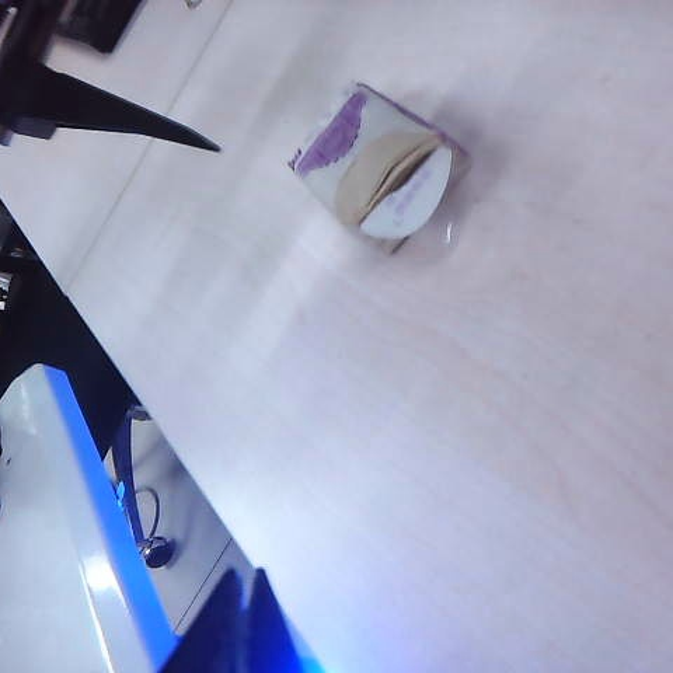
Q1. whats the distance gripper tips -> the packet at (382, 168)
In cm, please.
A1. around 20.2cm

